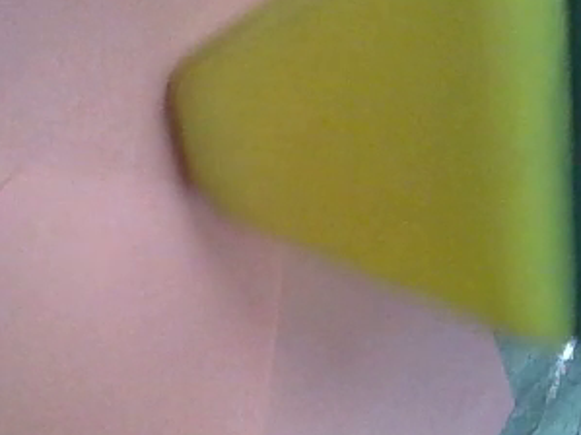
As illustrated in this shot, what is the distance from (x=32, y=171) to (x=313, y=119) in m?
0.026

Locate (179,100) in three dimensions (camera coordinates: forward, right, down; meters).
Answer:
(0.077, -0.011, -0.012)

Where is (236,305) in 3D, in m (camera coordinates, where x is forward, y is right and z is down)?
(0.089, -0.006, 0.010)

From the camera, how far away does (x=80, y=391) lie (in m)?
0.074

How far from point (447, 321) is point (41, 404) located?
0.073 meters

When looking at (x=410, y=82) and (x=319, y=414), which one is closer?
(x=410, y=82)

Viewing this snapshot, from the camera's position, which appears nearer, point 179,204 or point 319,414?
point 179,204

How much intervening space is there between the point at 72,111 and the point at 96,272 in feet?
0.051

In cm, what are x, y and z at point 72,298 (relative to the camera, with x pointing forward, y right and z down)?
(7.3, -2.1, 0.8)

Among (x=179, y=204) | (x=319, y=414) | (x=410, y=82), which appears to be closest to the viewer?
(x=410, y=82)

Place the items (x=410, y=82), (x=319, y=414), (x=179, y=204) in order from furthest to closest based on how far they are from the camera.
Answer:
(x=319, y=414), (x=179, y=204), (x=410, y=82)

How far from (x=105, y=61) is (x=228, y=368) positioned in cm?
3.7

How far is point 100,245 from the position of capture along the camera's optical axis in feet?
0.245

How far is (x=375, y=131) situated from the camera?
2.47 inches

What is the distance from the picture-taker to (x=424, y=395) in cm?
12.1

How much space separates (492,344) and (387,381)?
3.2cm

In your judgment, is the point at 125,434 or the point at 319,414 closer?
the point at 125,434

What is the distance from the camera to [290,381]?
0.319 feet

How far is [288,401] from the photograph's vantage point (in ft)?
0.319

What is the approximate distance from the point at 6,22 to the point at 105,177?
1.7 cm

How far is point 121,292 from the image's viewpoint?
0.252 feet

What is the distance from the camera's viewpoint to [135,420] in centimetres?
7.9

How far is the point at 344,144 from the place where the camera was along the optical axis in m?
0.065
